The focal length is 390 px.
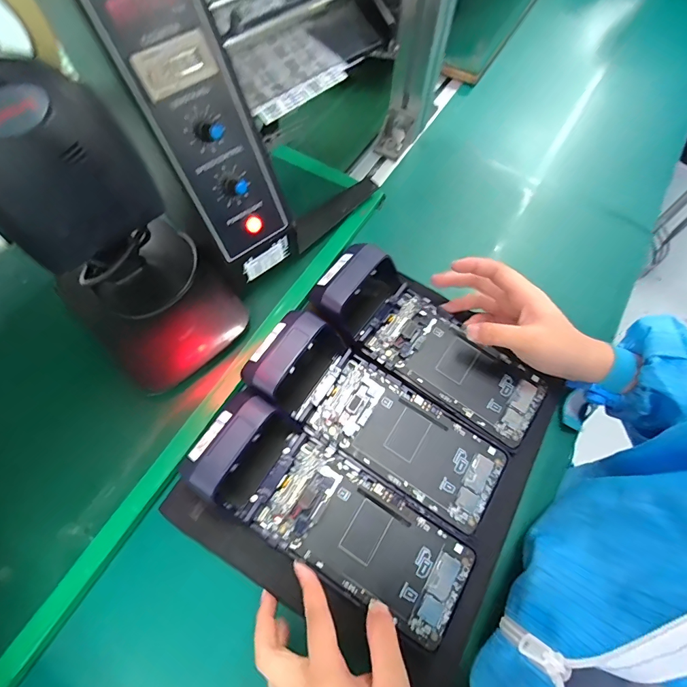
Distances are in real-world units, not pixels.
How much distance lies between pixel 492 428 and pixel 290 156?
0.378 m

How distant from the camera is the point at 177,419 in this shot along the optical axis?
335 mm

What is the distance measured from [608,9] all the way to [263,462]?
108.0 cm

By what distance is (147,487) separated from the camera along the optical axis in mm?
307

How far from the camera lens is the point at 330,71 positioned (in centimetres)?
31.2

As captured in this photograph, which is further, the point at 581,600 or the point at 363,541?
the point at 363,541

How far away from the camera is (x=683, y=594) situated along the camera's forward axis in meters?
0.177

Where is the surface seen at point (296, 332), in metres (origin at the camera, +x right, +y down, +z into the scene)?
(-0.038, -0.009, 0.319)

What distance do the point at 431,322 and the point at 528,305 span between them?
84 mm

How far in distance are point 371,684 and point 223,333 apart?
0.910 ft

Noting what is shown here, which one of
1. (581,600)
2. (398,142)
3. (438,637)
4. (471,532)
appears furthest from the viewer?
(398,142)

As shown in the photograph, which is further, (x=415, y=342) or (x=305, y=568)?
(x=415, y=342)

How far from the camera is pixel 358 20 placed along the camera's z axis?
0.334 meters

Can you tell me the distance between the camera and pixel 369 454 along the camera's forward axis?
32.0 cm

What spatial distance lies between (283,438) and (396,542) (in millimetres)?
121

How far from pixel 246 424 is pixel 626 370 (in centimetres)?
30.9

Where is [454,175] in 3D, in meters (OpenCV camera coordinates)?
(0.177, -0.268, 0.623)

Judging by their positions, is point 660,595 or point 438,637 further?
point 438,637

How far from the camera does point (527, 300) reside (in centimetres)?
31.5

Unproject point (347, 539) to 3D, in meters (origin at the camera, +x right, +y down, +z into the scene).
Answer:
(0.003, 0.148, 0.295)

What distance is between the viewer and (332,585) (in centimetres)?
28.2

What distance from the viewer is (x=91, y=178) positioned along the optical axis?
0.175m

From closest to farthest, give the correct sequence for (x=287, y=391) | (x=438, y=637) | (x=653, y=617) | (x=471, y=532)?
1. (x=653, y=617)
2. (x=438, y=637)
3. (x=471, y=532)
4. (x=287, y=391)
